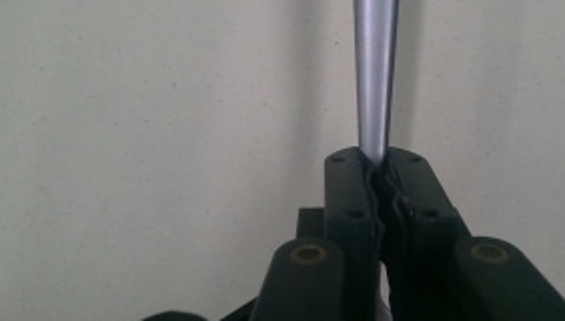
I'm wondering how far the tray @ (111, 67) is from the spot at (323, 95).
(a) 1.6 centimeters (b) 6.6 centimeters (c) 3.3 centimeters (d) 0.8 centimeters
(b)
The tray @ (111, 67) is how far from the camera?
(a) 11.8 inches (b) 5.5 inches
(b)
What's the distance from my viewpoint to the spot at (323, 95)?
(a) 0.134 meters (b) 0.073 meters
(a)
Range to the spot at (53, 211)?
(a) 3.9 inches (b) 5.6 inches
(b)
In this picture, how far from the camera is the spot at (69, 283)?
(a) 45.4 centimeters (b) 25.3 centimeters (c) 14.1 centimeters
(c)
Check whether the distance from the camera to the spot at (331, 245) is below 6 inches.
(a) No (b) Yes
(b)
